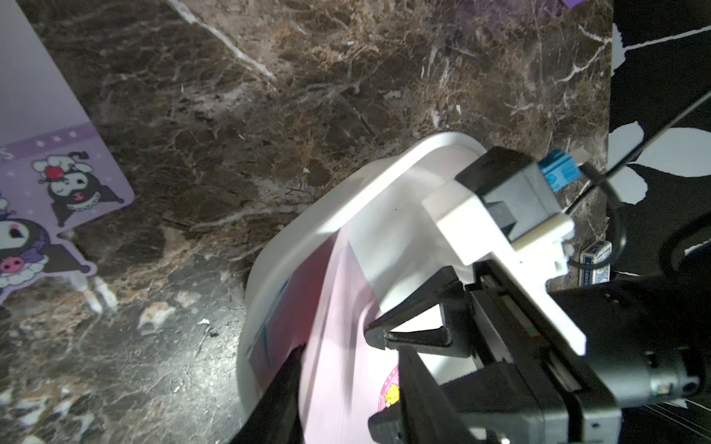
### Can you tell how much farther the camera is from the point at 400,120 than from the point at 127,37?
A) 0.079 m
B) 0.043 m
A) 0.079 m

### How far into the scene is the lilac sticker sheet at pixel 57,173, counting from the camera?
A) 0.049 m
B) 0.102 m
B) 0.102 m

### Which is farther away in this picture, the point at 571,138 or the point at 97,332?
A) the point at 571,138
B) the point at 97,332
A) the point at 571,138

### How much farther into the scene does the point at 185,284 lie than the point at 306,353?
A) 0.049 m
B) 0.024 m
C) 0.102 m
A) 0.049 m

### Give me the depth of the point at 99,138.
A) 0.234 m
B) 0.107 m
B) 0.107 m

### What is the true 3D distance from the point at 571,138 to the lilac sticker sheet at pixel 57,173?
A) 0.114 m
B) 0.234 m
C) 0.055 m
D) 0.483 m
D) 0.483 m

